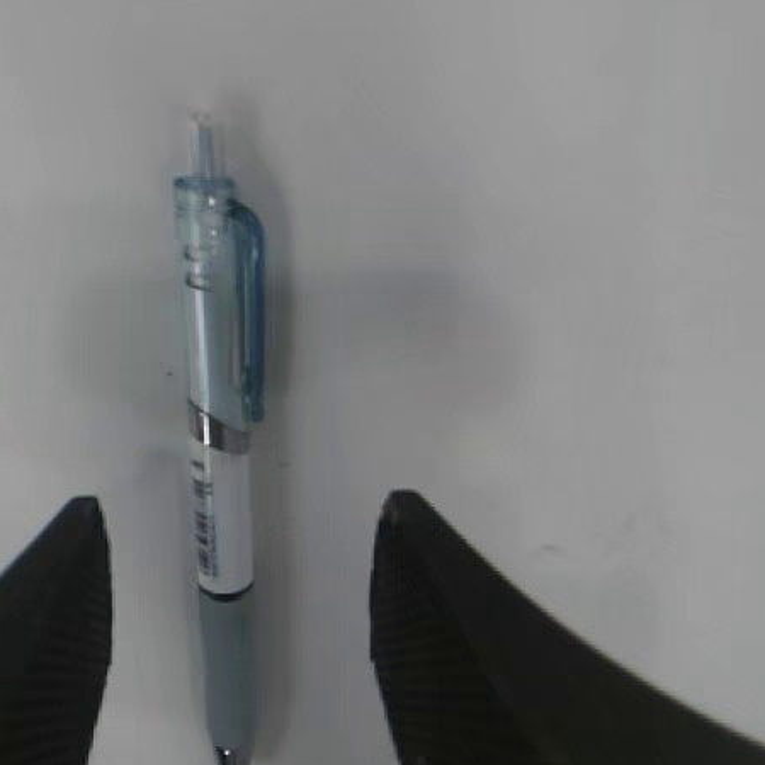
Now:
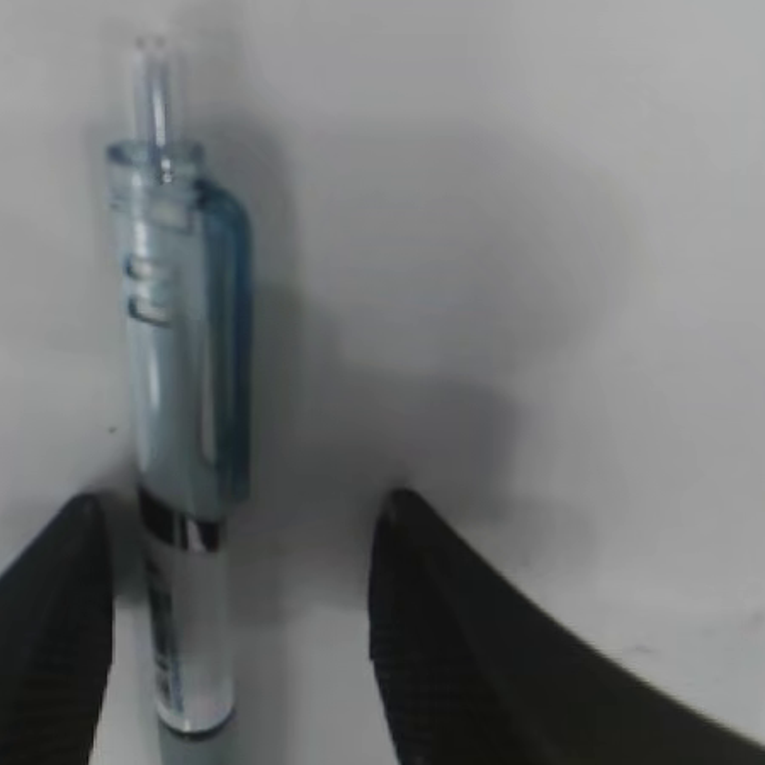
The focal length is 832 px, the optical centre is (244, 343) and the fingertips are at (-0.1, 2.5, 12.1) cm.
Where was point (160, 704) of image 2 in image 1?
[200, 572]
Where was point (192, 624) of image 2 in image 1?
[225, 508]
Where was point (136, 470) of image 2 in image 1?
[188, 391]
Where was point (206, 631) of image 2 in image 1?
[235, 514]
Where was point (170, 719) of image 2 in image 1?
[207, 584]
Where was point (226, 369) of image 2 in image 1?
[248, 324]
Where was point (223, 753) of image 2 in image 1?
[246, 611]
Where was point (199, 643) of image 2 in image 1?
[230, 523]
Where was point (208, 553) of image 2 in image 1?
[236, 454]
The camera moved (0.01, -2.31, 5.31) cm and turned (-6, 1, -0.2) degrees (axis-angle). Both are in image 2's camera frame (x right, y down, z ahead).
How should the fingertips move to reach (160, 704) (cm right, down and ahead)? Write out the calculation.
In image 1: (200, 572)
Lens distortion: small
Corrected for the turn = (200, 572) rotated by (6, -1, 0.2) degrees = (186, 481)
Parallax in y = 481 - 704 = -223 px
Pixels from centre = 481 - 343 = 138 px
Depth = (focal length * move down - pixels from centre * move ahead) / parallax = (832 * (-2.31) - 138 * 5.31) / (-223) = (-1921.92 - 732.78) / (-223) = -2654.7 / (-223) = 11.9 cm
Right of the camera = (x - centre x) * depth / focal length = (160 - 244) * 11.9 / 832 = -1.2 cm
Down from the camera = (y - centre y) * depth / focal length = (704 - 343) * 11.9 / 832 = 5.2 cm
Offset = (right, down, depth) - fingertips = (-1.2, 5.2, 11.9) - (-0.1, 2.5, 12.1) = (-1.1, 2.7, -0.2) cm
Between the fingers? no
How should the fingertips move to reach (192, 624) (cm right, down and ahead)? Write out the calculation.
In image 1: (225, 508)
Lens distortion: small
Corrected for the turn = (225, 508) rotated by (6, -1, 0.2) degrees = (210, 419)
Parallax in y = 419 - 624 = -205 px
Pixels from centre = 419 - 343 = 76 px
Depth = (focal length * move down - pixels from centre * move ahead) / parallax = (832 * (-2.31) - 76 * 5.31) / (-205) = (-1921.92 - 403.56) / (-205) = -2325.48 / (-205) = 11.3 cm
Right of the camera = (x - centre x) * depth / focal length = (192 - 244) * 11.3 / 832 = -0.7 cm
Down from the camera = (y - centre y) * depth / focal length = (624 - 343) * 11.3 / 832 = 3.8 cm
Offset = (right, down, depth) - fingertips = (-0.7, 3.8, 11.3) - (-0.1, 2.5, 12.1) = (-0.6, 1.3, -0.8) cm
Between the fingers? yes
